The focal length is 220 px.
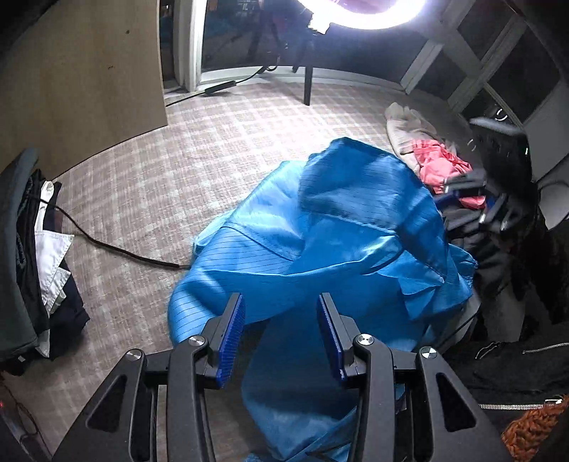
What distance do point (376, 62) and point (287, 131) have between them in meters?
0.590

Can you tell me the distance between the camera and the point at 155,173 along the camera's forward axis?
273 mm

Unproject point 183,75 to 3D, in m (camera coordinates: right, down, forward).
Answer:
(-0.209, -0.351, 0.332)

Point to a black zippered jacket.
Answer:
(516, 373)

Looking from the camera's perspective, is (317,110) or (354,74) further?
(354,74)

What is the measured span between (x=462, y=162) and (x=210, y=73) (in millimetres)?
634

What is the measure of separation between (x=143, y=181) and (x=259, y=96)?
29.8 cm

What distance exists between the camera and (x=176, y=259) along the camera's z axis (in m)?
0.240

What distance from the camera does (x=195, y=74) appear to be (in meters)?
0.329

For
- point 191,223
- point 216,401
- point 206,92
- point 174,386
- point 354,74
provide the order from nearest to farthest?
point 174,386 < point 216,401 < point 191,223 < point 206,92 < point 354,74

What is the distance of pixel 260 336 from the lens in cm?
23.2

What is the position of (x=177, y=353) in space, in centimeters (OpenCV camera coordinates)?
(-3.7, 4.1, 6.4)

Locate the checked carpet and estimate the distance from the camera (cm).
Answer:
(213,142), 31.7 cm

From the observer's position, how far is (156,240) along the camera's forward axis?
0.241m

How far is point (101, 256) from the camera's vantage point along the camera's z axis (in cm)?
21.2

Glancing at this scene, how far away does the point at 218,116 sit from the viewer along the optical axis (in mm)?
344

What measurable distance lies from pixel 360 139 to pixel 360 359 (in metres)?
0.447

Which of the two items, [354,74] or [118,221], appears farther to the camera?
[354,74]

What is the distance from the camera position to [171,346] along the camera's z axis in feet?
0.664

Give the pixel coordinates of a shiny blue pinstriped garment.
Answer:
(338, 220)

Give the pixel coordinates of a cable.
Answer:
(125, 249)
